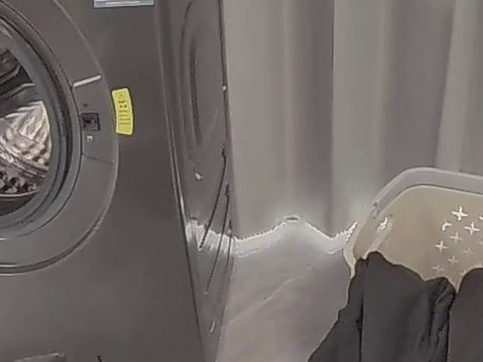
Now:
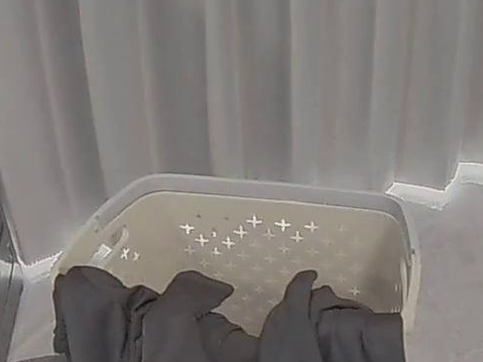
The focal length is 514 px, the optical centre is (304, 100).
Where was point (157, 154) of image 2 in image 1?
[379, 148]
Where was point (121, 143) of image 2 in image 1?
[351, 132]
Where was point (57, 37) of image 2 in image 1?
[302, 21]
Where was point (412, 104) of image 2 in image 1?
out of view
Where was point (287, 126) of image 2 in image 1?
out of view
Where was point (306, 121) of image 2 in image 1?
out of view
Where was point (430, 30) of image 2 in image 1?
out of view
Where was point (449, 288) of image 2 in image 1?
out of view
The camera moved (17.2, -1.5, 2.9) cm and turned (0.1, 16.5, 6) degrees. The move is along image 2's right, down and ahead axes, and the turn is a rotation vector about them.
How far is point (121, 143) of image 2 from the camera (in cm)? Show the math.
Same point in image 1: (351, 132)
Lens distortion: too large to triangulate
Depth by eye: about 101.5 cm
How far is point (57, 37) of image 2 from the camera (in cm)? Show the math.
Same point in image 1: (302, 21)
Lens distortion: too large to triangulate
Depth by eye: about 93.2 cm
